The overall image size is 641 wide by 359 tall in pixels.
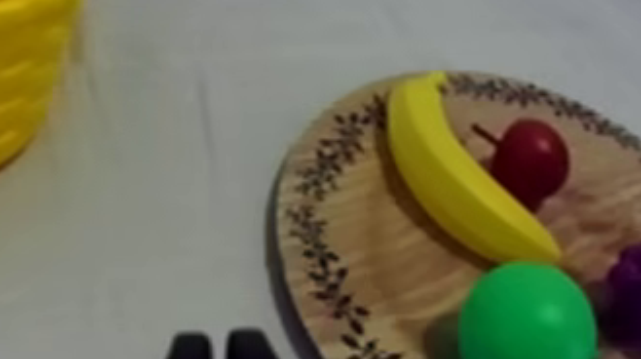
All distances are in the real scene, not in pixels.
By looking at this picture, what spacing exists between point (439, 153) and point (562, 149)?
0.085 m

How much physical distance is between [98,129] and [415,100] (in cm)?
19.6

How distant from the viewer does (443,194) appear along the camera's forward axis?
42.3 cm

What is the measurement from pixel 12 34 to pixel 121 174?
0.400ft

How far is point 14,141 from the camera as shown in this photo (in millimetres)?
387

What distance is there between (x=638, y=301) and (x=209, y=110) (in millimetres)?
287

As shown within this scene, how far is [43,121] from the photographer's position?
0.446 metres

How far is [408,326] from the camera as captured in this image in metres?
0.376

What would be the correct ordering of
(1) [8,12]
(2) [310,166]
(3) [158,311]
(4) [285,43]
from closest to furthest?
(1) [8,12], (3) [158,311], (2) [310,166], (4) [285,43]

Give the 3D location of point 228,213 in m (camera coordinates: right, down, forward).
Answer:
(-0.051, 0.019, 0.418)

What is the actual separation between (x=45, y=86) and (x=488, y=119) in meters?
0.292

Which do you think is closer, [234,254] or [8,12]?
[8,12]

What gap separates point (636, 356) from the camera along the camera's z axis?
0.383m

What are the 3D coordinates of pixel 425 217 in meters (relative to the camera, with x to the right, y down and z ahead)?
(0.062, 0.022, 0.443)

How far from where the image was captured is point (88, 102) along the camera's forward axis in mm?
468

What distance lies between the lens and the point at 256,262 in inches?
15.55

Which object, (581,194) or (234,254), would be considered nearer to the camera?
(234,254)

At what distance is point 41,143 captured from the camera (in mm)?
432

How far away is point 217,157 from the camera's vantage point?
45.0 cm

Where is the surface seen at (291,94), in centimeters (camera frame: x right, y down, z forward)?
(-1.9, -5.7, 50.8)

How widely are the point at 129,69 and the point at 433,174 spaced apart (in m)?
0.219

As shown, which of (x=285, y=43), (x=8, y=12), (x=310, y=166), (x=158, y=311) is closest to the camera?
(x=8, y=12)

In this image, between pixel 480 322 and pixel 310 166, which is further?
pixel 310 166
